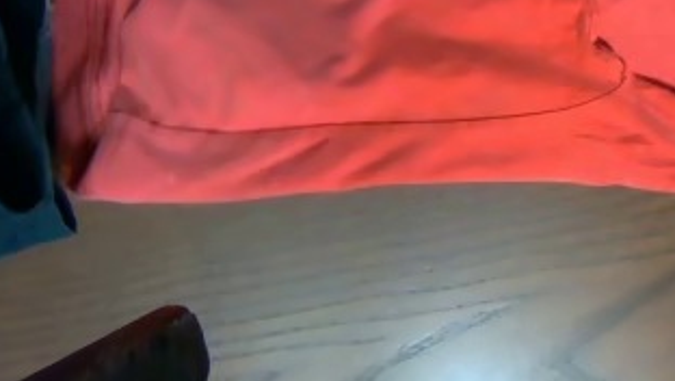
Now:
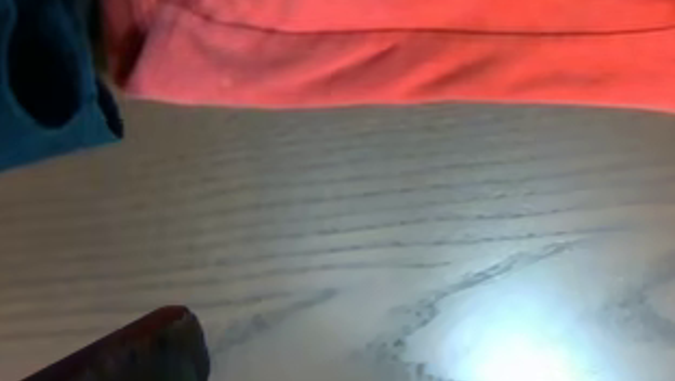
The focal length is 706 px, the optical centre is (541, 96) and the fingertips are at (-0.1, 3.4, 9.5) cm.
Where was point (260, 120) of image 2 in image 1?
[202, 214]
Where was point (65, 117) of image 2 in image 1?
[31, 205]
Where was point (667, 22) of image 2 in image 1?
[567, 103]
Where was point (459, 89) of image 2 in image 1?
[386, 174]
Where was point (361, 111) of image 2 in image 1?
[297, 200]
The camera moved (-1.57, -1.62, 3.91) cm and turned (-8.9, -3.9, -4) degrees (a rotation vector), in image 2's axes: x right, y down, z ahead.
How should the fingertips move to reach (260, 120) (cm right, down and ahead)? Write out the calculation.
Same point in image 1: (202, 214)
Lens distortion: small
With the camera's turn undone = (202, 214) rotated by (8.9, 3.9, 4) degrees = (259, 80)
Parallax in y = 80 − 120 = -40 px
Pixels from centre = 80 − 96 = -16 px
Depth = (focal length × move down − pixels from centre × move ahead) ÷ parallax = (706 × (-1.62) − (-16) × 3.91) ÷ (-40) = (-1143.72 − (-62.56)) ÷ (-40) = -1081.16 ÷ (-40) = 27.0 cm
Right of the camera = (x − centre x) × depth ÷ focal length = (260 − 541) × 27.0 ÷ 706 = -10.7 cm
Down from the camera = (y − centre y) × depth ÷ focal length = (120 − 96) × 27.0 ÷ 706 = 0.9 cm
Offset = (right, down, depth) − fingertips = (-10.7, 0.9, 27.0) − (-0.1, 3.4, 9.5) = (-10.6, -2.5, 17.5) cm
If I closed now, would that point be between the fingertips? no
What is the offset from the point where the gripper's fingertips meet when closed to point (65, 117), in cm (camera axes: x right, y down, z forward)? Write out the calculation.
Same point in image 1: (31, 205)
Lens distortion: small
With the camera's turn undone = (31, 205) rotated by (8.9, 3.9, 4) degrees = (102, 60)
Parallax in y = 60 − 117 = -57 px
Pixels from centre = 60 − 96 = -36 px
Depth = (focal length × move down − pixels from centre × move ahead) ÷ parallax = (706 × (-1.62) − (-36) × 3.91) ÷ (-57) = (-1143.72 − (-140.76)) ÷ (-57) = -1002.96 ÷ (-57) = 17.6 cm
Right of the camera = (x − centre x) × depth ÷ focal length = (65 − 541) × 17.6 ÷ 706 = -11.9 cm
Down from the camera = (y − centre y) × depth ÷ focal length = (117 − 96) × 17.6 ÷ 706 = 0.5 cm
Offset = (right, down, depth) − fingertips = (-11.9, 0.5, 17.6) − (-0.1, 3.4, 9.5) = (-11.8, -2.9, 8.1) cm
If I closed now, would that point be between the fingertips? no
